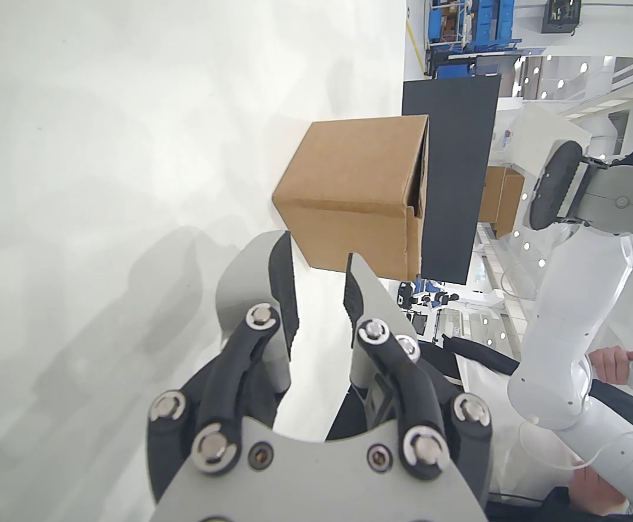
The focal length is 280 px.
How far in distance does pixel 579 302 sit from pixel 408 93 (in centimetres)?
92.0

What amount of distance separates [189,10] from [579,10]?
25.099 ft

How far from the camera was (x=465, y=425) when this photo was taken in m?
0.068

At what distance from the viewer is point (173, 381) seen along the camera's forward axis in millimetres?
123

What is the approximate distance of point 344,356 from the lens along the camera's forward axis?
374 millimetres

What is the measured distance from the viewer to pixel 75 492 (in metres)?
0.087

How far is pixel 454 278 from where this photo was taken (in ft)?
3.632

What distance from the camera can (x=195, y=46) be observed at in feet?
0.363

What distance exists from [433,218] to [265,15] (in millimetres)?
1036

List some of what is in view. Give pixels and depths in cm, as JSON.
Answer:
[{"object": "carton", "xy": [352, 192], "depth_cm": 15.5}]

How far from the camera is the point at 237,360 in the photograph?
74 millimetres

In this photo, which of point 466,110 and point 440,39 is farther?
point 440,39

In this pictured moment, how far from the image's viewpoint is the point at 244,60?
0.451ft

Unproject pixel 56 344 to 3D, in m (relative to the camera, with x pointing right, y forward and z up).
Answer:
(-0.078, 0.080, -0.025)

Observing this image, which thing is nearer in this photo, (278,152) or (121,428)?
(121,428)

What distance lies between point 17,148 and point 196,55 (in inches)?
3.04

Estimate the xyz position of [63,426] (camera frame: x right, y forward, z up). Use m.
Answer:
(-0.080, 0.083, -0.052)

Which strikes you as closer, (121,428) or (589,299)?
(121,428)
